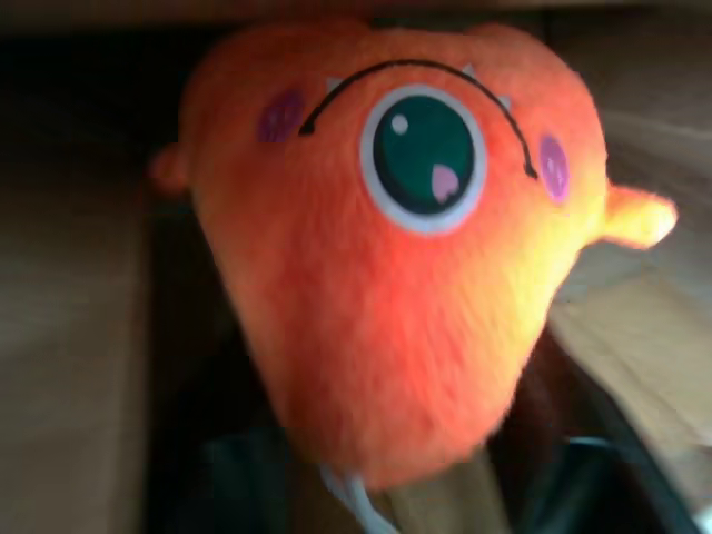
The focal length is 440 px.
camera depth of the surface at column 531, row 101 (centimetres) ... 7.7
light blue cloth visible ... No.
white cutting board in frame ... No.
